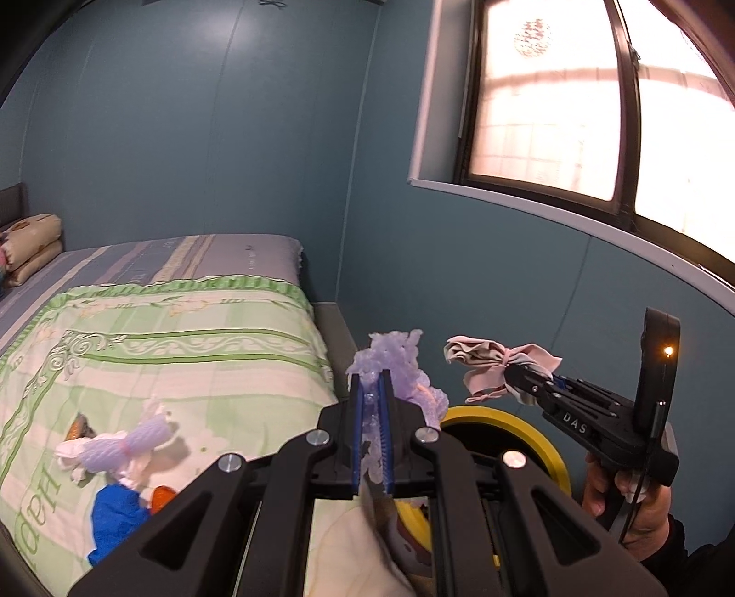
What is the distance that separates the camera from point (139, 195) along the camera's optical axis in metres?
1.174

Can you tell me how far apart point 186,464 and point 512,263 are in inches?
24.98

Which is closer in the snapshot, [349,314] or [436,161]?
[436,161]

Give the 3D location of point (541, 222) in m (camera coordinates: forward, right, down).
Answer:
(0.412, 0.304, -0.157)

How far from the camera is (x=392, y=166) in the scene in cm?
100.4

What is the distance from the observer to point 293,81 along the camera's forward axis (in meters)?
1.167

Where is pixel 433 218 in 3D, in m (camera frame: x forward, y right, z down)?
(0.757, 0.185, -0.266)

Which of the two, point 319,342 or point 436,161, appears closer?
point 319,342

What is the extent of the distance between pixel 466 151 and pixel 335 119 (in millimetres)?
941

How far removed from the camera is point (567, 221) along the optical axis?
0.357 m

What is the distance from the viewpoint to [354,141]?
1445mm

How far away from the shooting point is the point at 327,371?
614 millimetres

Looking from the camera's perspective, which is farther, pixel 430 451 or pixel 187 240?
pixel 187 240

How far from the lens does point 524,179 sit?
0.624 m

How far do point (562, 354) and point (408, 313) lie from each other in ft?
1.903

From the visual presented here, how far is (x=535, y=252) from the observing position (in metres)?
0.434

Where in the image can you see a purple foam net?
(400, 368)

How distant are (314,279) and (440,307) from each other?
119.7 cm
